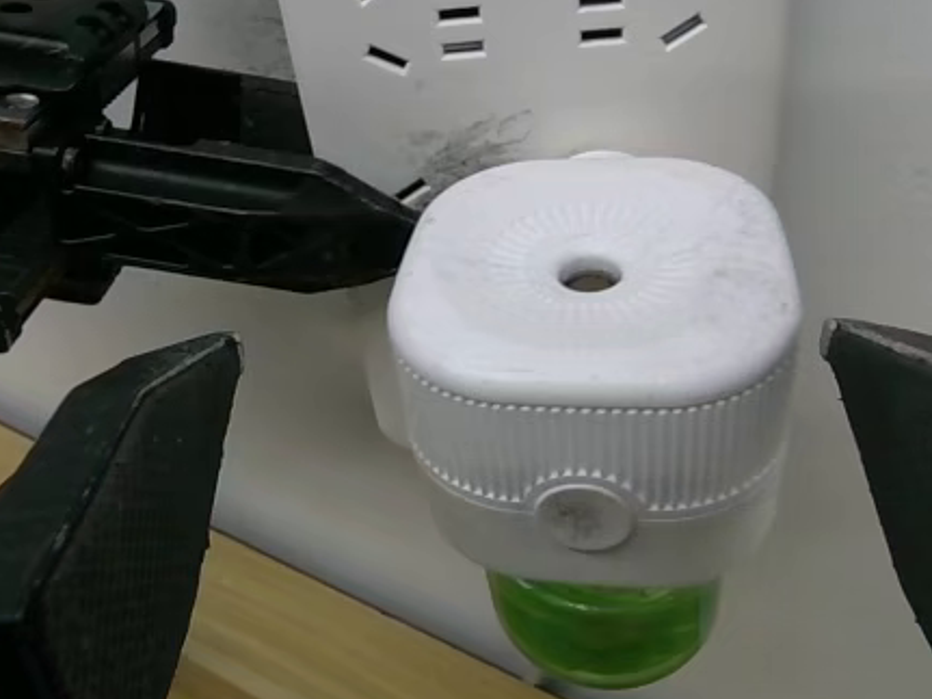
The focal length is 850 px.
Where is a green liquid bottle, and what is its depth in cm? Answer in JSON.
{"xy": [606, 637], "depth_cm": 14.2}
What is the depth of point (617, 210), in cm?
13.3
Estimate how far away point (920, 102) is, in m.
0.176
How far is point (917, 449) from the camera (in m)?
0.084
